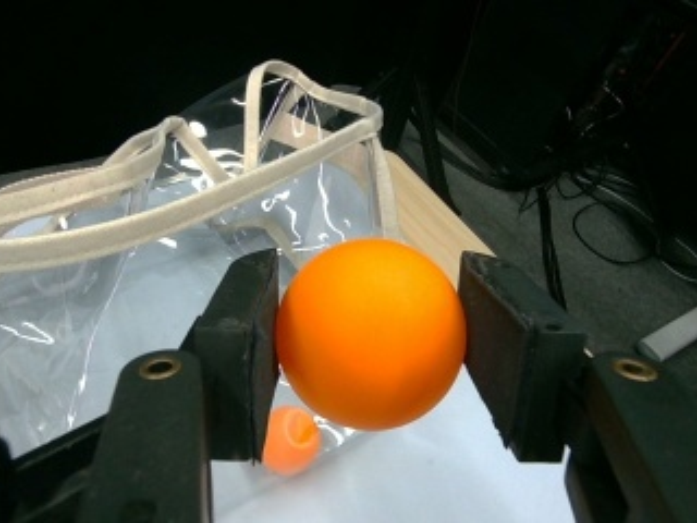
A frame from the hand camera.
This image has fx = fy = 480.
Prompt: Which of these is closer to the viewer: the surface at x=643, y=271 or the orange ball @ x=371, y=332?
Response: the orange ball @ x=371, y=332

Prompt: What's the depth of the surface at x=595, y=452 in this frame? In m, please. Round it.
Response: About 0.07 m from the camera.

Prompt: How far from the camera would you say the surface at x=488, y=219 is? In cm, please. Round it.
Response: Somewhere near 155 cm.

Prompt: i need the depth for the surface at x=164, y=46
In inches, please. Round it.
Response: That's 46 in.

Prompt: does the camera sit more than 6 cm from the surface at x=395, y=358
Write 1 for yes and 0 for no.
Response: 1

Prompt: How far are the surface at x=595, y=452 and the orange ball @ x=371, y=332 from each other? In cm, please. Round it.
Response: Looks like 4 cm.

